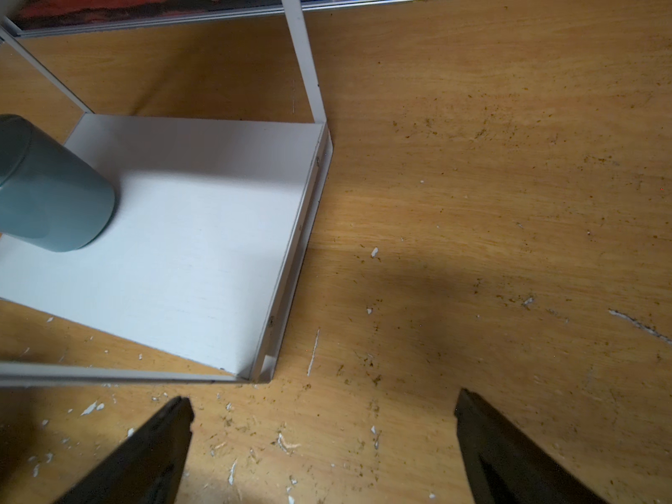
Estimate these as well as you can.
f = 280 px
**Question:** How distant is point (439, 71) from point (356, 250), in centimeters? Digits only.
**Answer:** 19.7

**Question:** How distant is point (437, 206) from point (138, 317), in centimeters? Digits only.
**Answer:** 24.8

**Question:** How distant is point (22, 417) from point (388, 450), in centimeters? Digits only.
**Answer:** 30.5

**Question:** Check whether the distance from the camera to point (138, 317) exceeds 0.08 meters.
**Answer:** Yep.

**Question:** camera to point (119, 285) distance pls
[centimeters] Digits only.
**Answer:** 21.4

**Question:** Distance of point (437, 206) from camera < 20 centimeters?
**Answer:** Nope.

